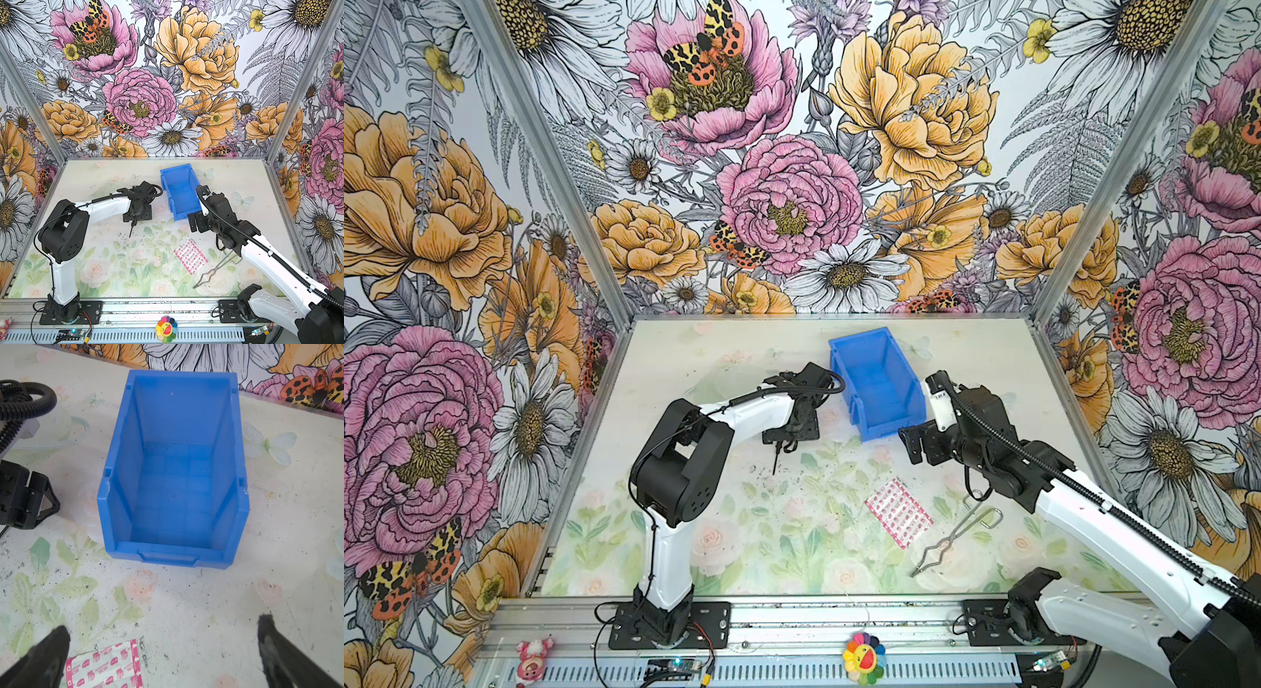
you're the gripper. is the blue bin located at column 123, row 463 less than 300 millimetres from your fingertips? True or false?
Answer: true
